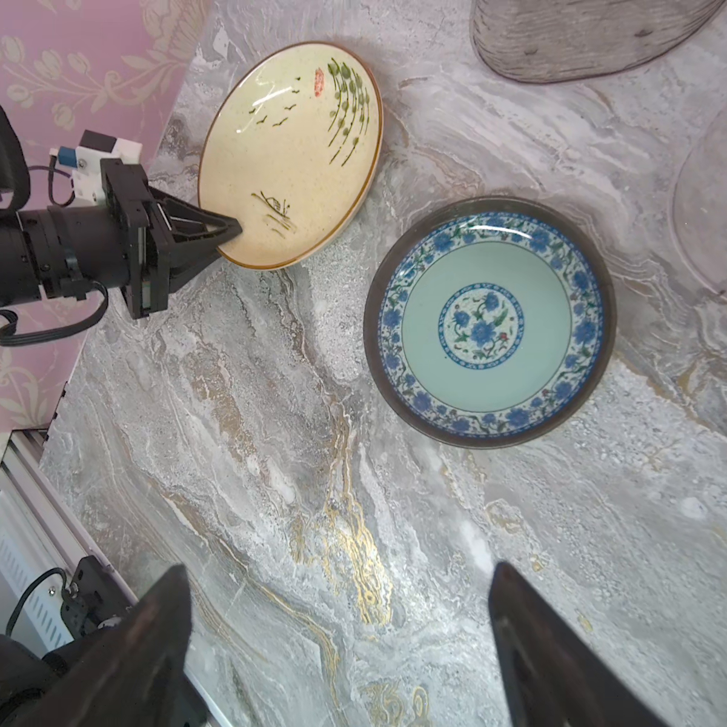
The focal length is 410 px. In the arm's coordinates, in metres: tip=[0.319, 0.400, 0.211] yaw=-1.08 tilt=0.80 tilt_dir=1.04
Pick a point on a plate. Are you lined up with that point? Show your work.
Plate: at (294, 134)
Where the gripper would land, going straight down: (475, 491)
Offset right in the image ≈ -0.130 m
Offset up in the image ≈ 0.275 m
Image right, in the arm's axes = (cos(yaw), sin(yaw)) = (cos(-1.08), sin(-1.08)) = (0.471, -0.882)
Image up, in the arm's axes = (-sin(yaw), cos(yaw)) = (0.882, 0.471)
Move = offset right × image right + offset up × image up = -0.130 × (0.471, -0.882) + 0.275 × (0.882, 0.471) = (0.181, 0.244) m
Target = tip + move = (0.319, 0.400) + (0.181, 0.244) = (0.500, 0.644) m
Length of the move = √(0.181² + 0.244²) = 0.304 m
Lined up (within 0.02 m)? 0.304 ≥ 0.02, so no
